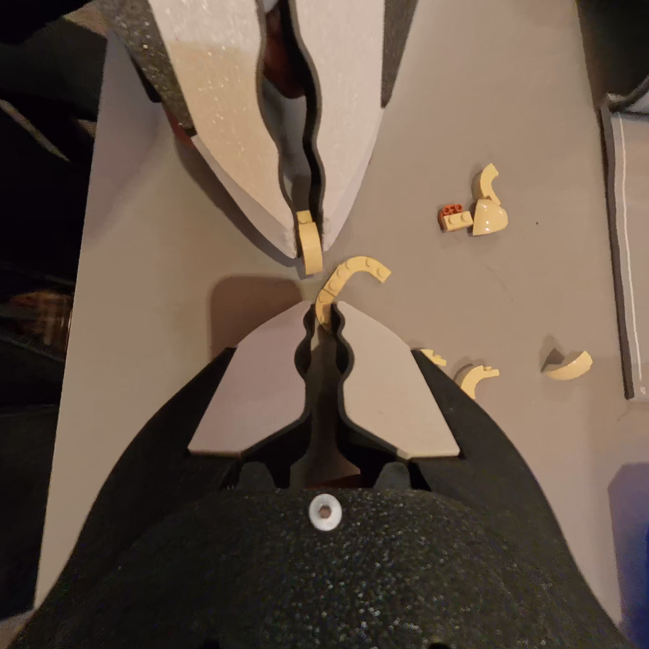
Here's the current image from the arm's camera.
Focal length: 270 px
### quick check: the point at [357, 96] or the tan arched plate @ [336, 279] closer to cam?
point at [357, 96]

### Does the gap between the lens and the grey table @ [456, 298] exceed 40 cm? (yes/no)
no

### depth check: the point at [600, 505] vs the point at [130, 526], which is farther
point at [600, 505]

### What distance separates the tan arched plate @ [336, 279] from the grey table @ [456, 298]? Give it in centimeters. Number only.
7.0

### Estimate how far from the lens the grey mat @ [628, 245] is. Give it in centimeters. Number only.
16.6

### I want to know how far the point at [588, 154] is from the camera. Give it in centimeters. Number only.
17.6

